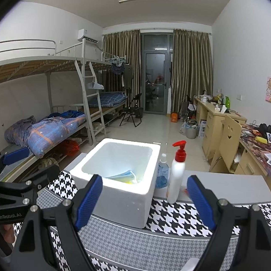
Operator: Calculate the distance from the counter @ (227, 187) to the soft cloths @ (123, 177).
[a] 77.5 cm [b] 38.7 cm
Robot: [b] 38.7 cm
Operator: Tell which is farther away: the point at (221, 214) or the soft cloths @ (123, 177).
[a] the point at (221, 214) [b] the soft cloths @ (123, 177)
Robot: [b] the soft cloths @ (123, 177)
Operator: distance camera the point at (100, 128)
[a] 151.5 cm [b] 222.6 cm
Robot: [b] 222.6 cm
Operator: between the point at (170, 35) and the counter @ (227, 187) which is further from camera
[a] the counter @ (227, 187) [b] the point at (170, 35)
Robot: [b] the point at (170, 35)
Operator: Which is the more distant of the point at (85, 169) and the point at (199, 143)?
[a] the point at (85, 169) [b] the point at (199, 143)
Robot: [b] the point at (199, 143)
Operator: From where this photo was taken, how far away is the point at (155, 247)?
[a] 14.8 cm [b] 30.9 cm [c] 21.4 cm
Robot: [c] 21.4 cm
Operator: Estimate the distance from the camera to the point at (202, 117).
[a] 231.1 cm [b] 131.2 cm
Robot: [a] 231.1 cm
